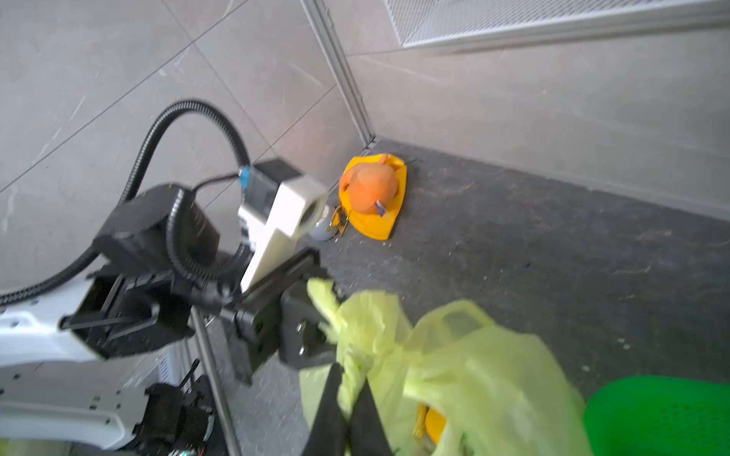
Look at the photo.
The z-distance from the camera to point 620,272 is 36.9 cm.
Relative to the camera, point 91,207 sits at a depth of 49.0 cm.
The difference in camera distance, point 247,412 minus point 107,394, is 11.5 cm.
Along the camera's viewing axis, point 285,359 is 20.0 cm out.
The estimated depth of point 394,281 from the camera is 49.9 cm.
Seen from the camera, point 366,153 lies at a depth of 81.4 cm.
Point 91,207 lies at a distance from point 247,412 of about 48.9 cm.
